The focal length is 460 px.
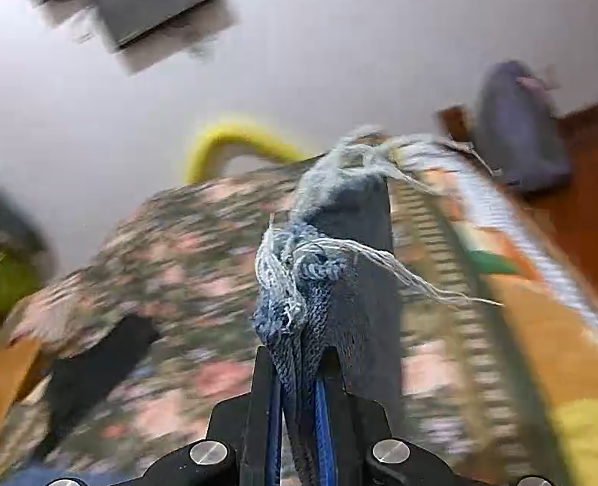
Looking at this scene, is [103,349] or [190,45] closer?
[103,349]

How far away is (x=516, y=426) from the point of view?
319 mm

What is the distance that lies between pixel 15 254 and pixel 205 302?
1.518 meters

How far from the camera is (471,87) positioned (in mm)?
1611

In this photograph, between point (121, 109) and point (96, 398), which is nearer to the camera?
point (96, 398)

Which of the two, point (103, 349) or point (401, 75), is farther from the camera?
point (401, 75)

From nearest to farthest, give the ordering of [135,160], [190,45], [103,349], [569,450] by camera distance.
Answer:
1. [569,450]
2. [103,349]
3. [190,45]
4. [135,160]

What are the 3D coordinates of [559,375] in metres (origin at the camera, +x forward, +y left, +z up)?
(0.347, -0.226, -0.114)

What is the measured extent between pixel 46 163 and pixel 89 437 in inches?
59.57

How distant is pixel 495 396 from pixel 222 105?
1.462 meters

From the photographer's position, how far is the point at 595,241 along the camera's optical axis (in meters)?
1.172

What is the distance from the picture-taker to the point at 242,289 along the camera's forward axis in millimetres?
659

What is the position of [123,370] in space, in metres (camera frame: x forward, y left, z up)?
(0.636, 0.258, -0.188)

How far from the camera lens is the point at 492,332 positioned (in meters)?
0.407

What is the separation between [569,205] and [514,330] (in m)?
1.182

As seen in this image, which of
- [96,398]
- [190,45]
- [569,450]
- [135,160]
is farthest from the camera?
[135,160]

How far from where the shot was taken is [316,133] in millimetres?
1675

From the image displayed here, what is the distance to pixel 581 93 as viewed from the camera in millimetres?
1631

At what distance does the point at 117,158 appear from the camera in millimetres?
1660

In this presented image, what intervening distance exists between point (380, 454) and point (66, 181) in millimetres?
1876

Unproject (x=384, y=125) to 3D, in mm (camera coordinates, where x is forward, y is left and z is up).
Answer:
(1675, -318, 436)

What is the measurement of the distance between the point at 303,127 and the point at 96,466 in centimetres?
142.7

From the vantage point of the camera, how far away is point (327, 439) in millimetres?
90
